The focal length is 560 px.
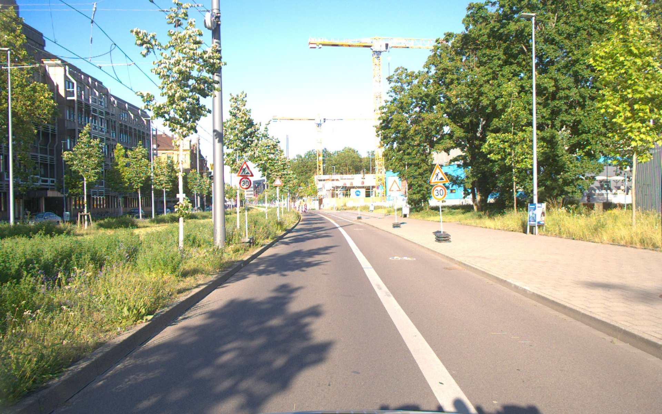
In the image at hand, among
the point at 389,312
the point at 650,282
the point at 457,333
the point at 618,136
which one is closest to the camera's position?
the point at 457,333

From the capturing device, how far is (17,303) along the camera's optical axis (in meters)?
5.92

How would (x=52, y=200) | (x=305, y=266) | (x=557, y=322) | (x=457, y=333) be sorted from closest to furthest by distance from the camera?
1. (x=457, y=333)
2. (x=557, y=322)
3. (x=305, y=266)
4. (x=52, y=200)

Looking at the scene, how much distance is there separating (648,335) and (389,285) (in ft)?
17.7

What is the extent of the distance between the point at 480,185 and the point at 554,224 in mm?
26228

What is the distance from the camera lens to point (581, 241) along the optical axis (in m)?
18.5

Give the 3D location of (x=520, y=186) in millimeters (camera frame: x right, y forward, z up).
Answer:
(11660, 35187, 1060)

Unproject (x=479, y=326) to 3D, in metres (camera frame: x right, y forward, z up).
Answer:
(1.86, 7.24, -1.52)

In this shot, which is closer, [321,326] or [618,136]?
[321,326]

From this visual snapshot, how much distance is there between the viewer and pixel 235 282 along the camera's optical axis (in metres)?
11.2

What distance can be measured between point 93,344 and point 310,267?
858 centimetres

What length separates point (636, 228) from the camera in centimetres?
1720

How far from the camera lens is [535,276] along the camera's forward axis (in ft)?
36.2

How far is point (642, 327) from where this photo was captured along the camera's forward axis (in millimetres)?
6505

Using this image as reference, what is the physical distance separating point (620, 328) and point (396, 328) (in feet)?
8.83

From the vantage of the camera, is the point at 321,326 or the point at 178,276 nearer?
the point at 321,326

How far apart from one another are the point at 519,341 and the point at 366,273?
6.51 meters

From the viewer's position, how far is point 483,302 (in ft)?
29.4

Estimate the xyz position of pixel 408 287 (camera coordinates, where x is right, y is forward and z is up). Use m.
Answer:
(1.39, 10.71, -1.54)

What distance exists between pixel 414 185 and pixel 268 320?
45016mm

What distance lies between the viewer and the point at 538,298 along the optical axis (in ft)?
30.6

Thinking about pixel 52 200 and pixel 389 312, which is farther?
pixel 52 200

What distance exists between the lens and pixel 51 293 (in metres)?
8.36
